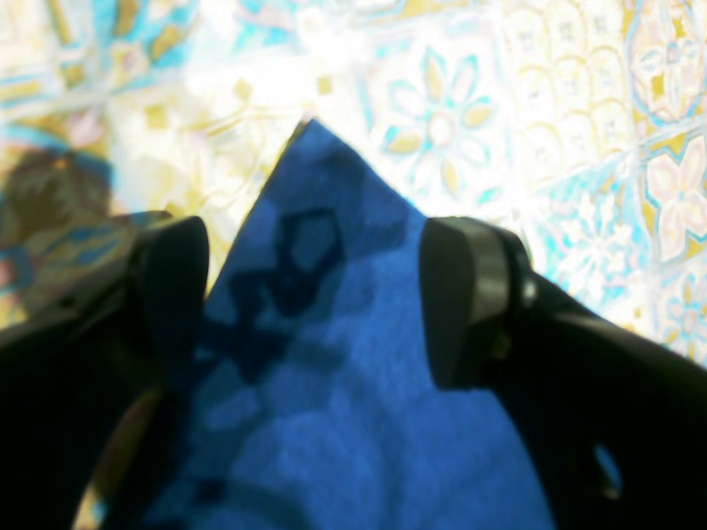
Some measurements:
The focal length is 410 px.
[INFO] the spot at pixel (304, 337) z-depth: 156 mm
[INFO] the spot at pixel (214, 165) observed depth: 151 mm
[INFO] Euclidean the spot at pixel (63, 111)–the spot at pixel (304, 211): 90 mm
